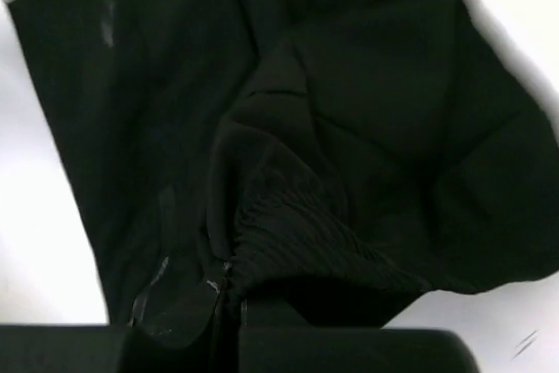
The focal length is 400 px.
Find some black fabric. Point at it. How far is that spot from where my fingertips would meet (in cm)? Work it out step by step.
Where the fingertips would meet: pixel (241, 256), depth ≈ 14.9 cm
Black fabric: pixel (340, 141), depth ≈ 25.4 cm
Ahead = object depth - fingertip depth = 25.4 - 14.9 = 10.5 cm
Right of the fingertips ≈ 5.9 cm
Down from the fingertips ≈ -5.9 cm
Total distance = √(ahead² + right² + down²) = √(10.5² + 5.9² + (-5.9)²) = 13.4 cm
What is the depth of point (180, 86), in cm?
30.7
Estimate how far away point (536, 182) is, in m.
0.248
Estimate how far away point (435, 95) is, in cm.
25.6
